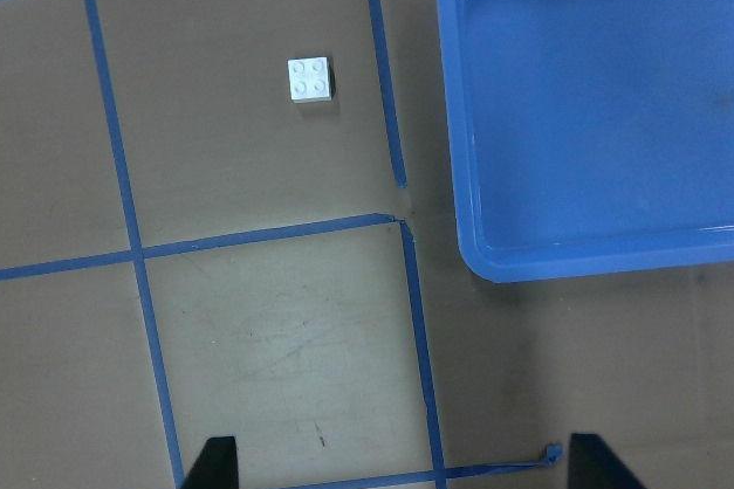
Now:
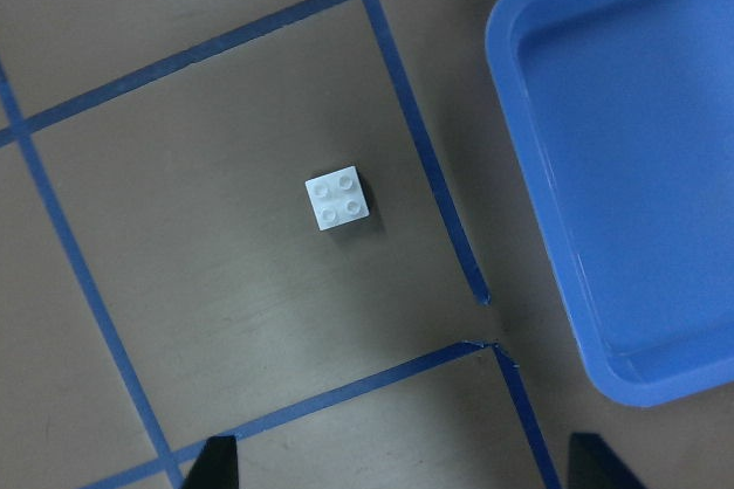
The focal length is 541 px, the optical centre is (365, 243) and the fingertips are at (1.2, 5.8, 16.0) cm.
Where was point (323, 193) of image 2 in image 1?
[299, 72]
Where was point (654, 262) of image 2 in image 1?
[529, 187]
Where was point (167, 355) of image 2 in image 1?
[157, 173]
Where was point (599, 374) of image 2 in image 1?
[468, 249]
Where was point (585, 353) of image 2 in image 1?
[461, 233]
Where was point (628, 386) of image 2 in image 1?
[487, 263]
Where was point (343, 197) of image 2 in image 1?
[313, 78]
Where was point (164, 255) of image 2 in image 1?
[173, 96]
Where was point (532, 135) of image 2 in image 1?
[459, 77]
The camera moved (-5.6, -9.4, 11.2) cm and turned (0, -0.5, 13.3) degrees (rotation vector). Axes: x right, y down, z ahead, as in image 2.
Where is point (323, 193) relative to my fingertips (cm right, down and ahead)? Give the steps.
Same point in image 1: (299, 72)
Lens distortion: small
Corrected for the turn = (299, 72) rotated by (0, 0.5, -13.3) degrees = (266, 91)
Disparity in y = 91 - 193 = -102 px
Pixels from centre = 91 - 243 = -152 px
Depth = (focal length * move down - pixels from centre * move ahead) / disparity = (541 * (-9.4) - (-152) * 11.2) / (-102) = (-5085.4 - (-1702.4)) / (-102) = -3383 / (-102) = 33.2 cm
Right of the camera = (x - centre x) * depth / focal length = (323 - 365) * 33.2 / 541 = -2.6 cm
Down from the camera = (y - centre y) * depth / focal length = (193 - 243) * 33.2 / 541 = -3.1 cm
From the fingertips = (right, down, depth) - fingertips = (-2.6, -3.1, 33.2) - (1.2, 5.8, 16.0) = (-3.8, -8.9, 17.2) cm
Between the fingers? no
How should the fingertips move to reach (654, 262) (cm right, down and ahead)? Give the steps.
Same point in image 1: (529, 187)
Lens distortion: small
Corrected for the turn = (529, 187) rotated by (0, 0.5, -13.3) degrees = (517, 150)
Disparity in x = 517 - 654 = -137 px
Pixels from centre = 517 - 365 = 152 px
Depth = (focal length * move right - pixels from centre * move ahead) / disparity = (541 * (-5.6) - 152 * 11.2) / (-137) = (-3029.6 - 1702.4) / (-137) = -4732 / (-137) = 34.5 cm
Right of the camera = (x - centre x) * depth / focal length = (654 - 365) * 34.5 / 541 = 18.4 cm
Down from the camera = (y - centre y) * depth / focal length = (262 - 243) * 34.5 / 541 = 1.2 cm
From the fingertips = (right, down, depth) - fingertips = (18.4, 1.2, 34.5) - (1.2, 5.8, 16.0) = (17.2, -4.6, 18.5) cm
Between the fingers? no
